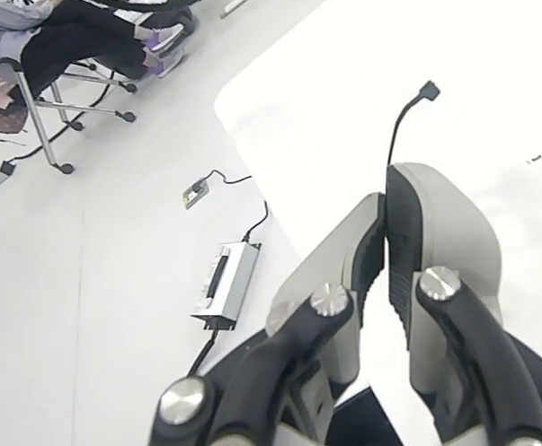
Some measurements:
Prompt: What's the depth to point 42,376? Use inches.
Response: 73.7 in

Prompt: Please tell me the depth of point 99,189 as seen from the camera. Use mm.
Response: 2523 mm

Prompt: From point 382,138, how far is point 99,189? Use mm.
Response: 2349 mm

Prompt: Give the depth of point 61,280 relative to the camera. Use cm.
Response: 220.4 cm

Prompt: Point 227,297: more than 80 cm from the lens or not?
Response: yes

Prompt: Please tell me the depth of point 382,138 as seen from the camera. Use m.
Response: 0.394 m

